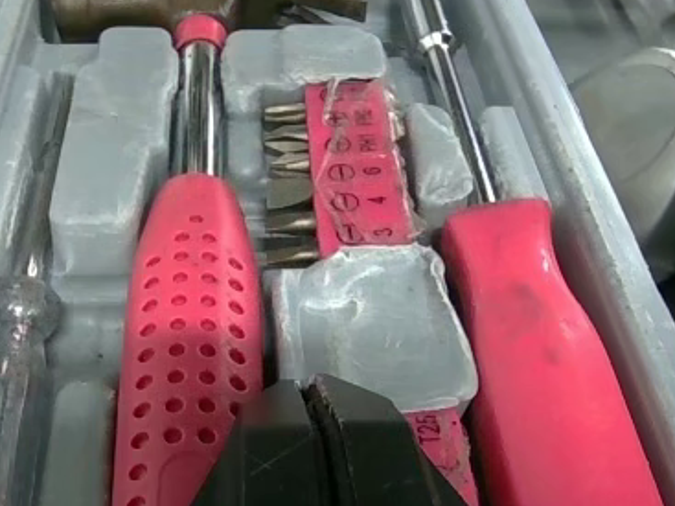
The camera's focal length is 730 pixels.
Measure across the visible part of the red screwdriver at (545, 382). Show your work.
True size: about 2.0 cm
Edges: (471, 411), (607, 360)
Size in pixels = sqrt((607 - 471)^2 + (411 - 360)^2) = 145 px
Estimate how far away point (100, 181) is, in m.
0.123
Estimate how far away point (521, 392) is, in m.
0.101
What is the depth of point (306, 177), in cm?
13.1
